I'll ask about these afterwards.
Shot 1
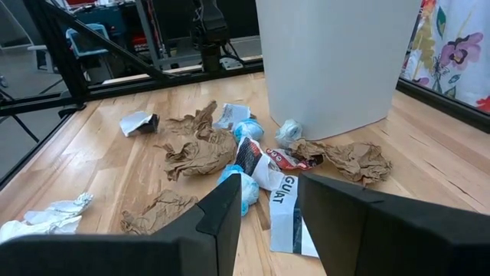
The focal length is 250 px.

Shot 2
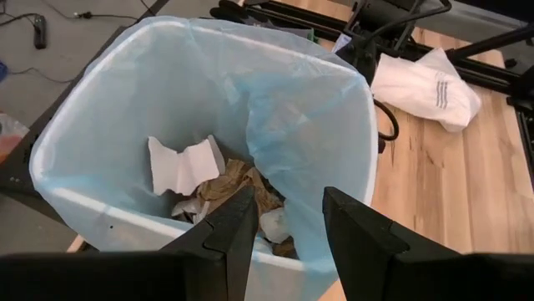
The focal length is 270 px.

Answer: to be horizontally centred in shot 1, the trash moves right.
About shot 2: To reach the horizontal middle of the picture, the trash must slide right.
